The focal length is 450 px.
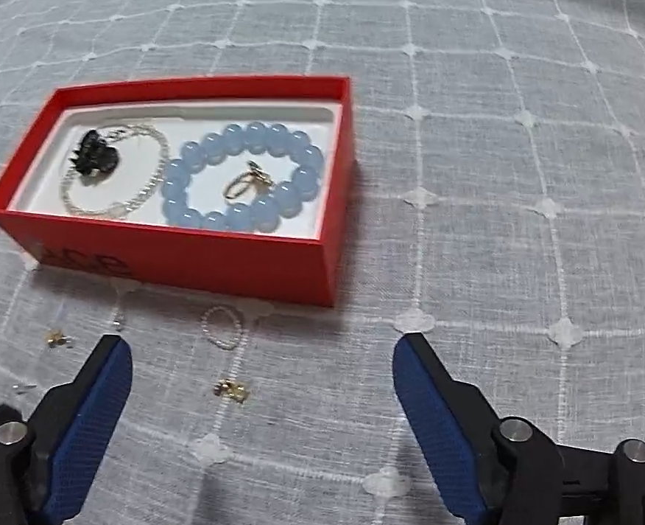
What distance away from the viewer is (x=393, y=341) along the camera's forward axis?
0.636ft

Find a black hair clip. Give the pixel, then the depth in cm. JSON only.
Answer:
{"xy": [94, 153], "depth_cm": 21.1}

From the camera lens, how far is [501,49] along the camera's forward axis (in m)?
0.293

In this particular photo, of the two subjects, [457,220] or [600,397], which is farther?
[457,220]

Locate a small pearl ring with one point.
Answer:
[224, 326]

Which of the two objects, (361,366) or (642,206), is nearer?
(361,366)

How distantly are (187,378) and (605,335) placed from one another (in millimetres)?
194

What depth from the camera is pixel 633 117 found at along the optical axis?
0.250 metres

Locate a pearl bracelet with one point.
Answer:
(144, 175)

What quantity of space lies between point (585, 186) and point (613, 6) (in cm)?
23.8

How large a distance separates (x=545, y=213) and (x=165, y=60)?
0.970 feet

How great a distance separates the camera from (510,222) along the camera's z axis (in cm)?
21.9

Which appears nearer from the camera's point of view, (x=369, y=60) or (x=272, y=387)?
(x=272, y=387)

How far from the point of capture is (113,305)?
0.215 m

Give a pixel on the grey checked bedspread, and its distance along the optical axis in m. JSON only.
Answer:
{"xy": [557, 145], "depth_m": 0.243}

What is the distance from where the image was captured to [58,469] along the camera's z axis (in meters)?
0.061

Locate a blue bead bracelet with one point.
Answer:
(241,175)

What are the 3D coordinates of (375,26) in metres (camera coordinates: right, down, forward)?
(0.046, -0.182, 0.320)

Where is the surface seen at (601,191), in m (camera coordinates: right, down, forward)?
(0.161, -0.036, 0.223)

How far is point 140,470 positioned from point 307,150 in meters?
0.160

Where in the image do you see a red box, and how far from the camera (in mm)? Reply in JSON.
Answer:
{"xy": [188, 249], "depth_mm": 179}

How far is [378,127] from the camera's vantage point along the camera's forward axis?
0.860 feet

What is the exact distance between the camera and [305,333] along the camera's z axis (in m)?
0.201
